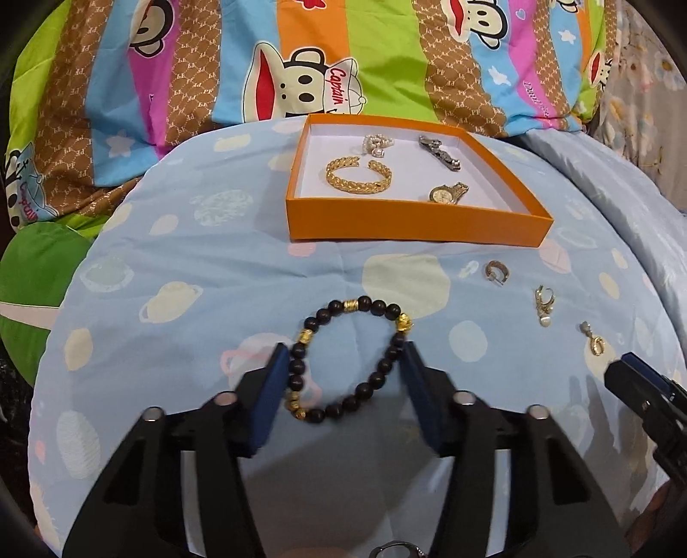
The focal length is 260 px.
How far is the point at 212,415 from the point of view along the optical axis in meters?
0.064

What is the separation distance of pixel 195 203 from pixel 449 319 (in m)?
0.221

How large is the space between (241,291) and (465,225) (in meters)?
0.151

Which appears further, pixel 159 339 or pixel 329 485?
pixel 159 339

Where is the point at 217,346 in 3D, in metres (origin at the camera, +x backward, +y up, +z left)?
(-0.124, -0.035, 0.066)

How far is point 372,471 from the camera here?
0.295 ft

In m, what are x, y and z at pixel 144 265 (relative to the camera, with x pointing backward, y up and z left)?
(-0.156, 0.010, 0.147)

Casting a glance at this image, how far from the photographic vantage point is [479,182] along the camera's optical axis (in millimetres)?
248

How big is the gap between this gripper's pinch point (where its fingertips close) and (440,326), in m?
0.054

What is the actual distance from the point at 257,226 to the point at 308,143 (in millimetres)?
145

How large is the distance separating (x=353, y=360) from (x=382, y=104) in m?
0.462

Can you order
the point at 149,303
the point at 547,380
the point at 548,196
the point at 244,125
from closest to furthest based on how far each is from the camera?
the point at 547,380
the point at 149,303
the point at 548,196
the point at 244,125

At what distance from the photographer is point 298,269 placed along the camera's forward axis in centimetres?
15.9

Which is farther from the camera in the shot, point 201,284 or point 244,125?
point 244,125

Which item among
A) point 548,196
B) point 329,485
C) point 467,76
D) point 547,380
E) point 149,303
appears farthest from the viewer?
point 467,76

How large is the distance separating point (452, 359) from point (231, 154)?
0.299m

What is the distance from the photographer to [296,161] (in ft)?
0.618

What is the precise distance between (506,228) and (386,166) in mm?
125

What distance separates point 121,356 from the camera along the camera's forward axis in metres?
0.111

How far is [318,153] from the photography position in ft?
0.857

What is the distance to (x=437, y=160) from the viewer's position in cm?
27.3

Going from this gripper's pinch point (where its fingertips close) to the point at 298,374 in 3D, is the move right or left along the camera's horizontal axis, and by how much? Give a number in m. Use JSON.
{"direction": "left", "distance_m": 0.021}

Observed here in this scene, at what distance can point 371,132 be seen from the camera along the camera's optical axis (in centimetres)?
29.8

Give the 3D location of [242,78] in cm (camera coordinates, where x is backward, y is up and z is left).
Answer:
(-33.8, 34.8, 17.6)

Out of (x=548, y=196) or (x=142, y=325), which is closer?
(x=142, y=325)

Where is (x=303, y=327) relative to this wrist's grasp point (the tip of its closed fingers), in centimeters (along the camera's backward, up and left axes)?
(-0.4, 1.0, 2.0)

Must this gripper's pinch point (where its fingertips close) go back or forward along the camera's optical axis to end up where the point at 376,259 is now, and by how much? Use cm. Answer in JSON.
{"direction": "forward", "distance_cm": 3.5}
